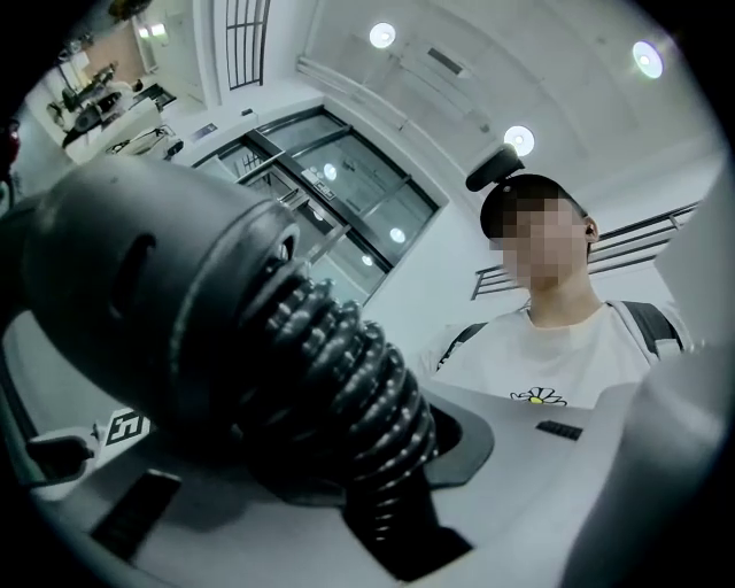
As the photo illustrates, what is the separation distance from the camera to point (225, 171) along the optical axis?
2.021 m

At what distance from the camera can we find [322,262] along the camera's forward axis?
2.450 meters

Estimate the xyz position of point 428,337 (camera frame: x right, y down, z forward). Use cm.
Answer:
(96.7, 72.2, 253.1)

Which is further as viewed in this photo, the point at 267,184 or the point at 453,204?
the point at 453,204

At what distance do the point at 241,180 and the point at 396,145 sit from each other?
2.937 meters

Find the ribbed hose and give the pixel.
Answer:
(346, 380)

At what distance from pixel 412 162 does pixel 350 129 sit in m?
1.587

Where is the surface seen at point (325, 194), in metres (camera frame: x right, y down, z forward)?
(-0.622, -1.483, 2.472)

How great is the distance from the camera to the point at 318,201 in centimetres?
249.5

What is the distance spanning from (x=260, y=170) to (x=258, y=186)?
0.304 m

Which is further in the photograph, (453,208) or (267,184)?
(453,208)

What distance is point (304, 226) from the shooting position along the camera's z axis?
2.404 metres

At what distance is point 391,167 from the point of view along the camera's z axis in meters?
3.301

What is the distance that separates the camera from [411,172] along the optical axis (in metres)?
3.232

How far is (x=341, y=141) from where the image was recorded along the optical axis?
2.996 metres

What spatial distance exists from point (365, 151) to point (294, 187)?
1954 mm

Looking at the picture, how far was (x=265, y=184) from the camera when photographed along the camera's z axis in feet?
7.345

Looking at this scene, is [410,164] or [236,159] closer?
[236,159]
